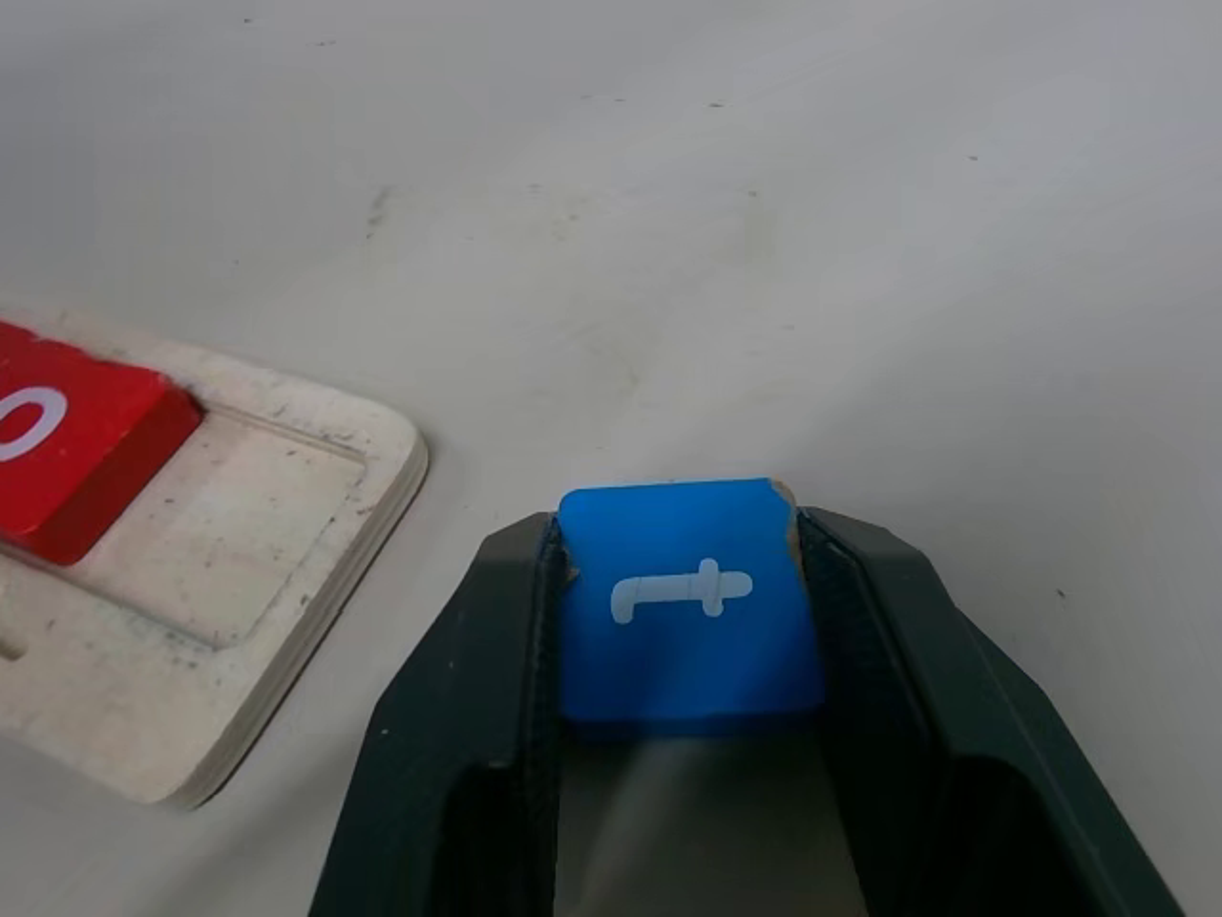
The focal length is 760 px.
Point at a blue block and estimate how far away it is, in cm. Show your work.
Location: (684, 612)
Endpoints: (681, 483), (694, 731)
Size in pixels = sqrt((694 - 681)^2 + (731 - 483)^2) = 248 px
Physical size ≈ 3.1 cm
Depth = focal length * physical size / size in pixels = 760 * 3.1 / 248 = 9.5 cm
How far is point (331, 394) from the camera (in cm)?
11.7
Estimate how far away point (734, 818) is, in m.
0.09
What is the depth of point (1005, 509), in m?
0.11
